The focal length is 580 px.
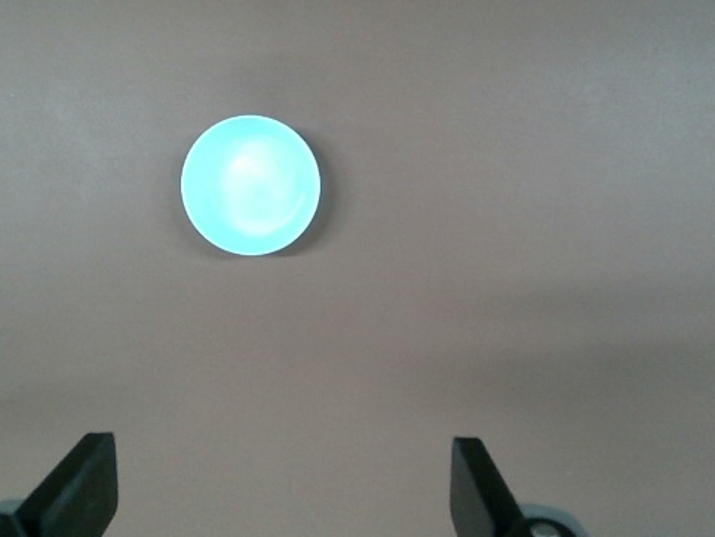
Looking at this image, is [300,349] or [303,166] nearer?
[303,166]

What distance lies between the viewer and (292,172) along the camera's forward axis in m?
0.525

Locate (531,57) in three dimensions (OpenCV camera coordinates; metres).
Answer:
(0.159, -0.194, 0.524)

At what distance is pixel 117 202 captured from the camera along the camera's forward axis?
1.742ft

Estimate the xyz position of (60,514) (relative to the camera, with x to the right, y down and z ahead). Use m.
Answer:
(-0.061, 0.051, 0.117)

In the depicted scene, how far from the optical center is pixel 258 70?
51.8cm

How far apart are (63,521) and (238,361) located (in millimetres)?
442

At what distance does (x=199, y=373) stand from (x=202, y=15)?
0.338 meters

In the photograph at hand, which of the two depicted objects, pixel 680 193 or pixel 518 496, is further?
pixel 518 496

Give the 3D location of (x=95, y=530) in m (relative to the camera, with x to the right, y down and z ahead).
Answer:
(-0.063, 0.063, 0.137)

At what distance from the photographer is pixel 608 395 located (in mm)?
571

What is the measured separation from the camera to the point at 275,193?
530mm

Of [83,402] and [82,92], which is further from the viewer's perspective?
[83,402]

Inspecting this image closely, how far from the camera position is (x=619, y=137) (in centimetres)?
53.7

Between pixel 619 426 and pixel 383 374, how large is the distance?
23.5 cm

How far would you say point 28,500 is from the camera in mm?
115

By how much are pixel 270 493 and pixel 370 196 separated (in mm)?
309

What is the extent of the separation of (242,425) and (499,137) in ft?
1.210

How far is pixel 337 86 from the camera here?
52.3 centimetres

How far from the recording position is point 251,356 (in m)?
0.555

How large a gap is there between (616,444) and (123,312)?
1.625 feet
